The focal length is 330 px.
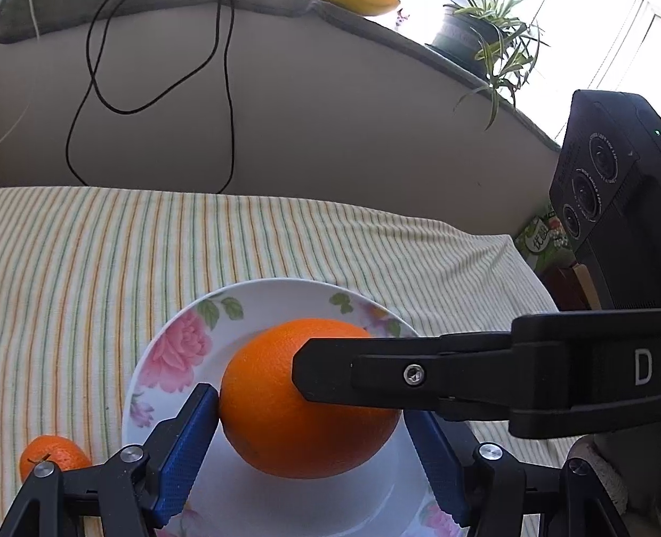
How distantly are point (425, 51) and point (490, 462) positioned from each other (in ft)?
1.632

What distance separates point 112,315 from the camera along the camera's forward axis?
15.7 cm

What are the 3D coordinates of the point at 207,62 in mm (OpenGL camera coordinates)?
(-142, 252, -317)

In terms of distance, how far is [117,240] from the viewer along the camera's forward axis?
19.1 cm

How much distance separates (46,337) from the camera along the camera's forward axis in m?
0.128

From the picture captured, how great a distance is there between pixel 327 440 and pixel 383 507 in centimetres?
8.4

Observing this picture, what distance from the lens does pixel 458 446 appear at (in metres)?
0.069

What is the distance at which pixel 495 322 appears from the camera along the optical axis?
0.301 m

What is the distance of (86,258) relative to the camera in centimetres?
17.3

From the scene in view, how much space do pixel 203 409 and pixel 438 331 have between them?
0.693 ft

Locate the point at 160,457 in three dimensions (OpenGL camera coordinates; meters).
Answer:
(-0.041, -0.045, -0.061)

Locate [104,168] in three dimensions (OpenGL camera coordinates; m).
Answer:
(-0.309, 0.149, -0.362)

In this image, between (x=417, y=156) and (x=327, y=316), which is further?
(x=417, y=156)

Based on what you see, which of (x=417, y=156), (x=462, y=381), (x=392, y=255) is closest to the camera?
(x=462, y=381)

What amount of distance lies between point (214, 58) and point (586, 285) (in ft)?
2.908

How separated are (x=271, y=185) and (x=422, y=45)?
0.322 m

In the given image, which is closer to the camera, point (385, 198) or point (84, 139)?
point (84, 139)

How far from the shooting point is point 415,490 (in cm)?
13.7

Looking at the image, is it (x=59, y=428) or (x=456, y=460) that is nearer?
(x=456, y=460)

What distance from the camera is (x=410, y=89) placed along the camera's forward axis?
42.7 cm

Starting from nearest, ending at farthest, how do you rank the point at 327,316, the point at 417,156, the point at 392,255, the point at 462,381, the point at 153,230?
the point at 462,381
the point at 327,316
the point at 153,230
the point at 392,255
the point at 417,156

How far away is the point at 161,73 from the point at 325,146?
25.8 cm

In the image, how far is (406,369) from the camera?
6.7 cm
